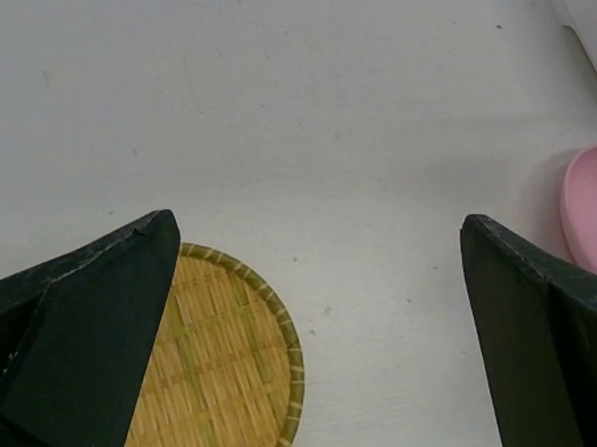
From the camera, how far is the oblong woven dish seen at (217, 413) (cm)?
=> approximately 32.6 centimeters
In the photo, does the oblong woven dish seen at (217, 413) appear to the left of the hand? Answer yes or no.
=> yes
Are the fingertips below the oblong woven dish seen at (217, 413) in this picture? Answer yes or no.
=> no
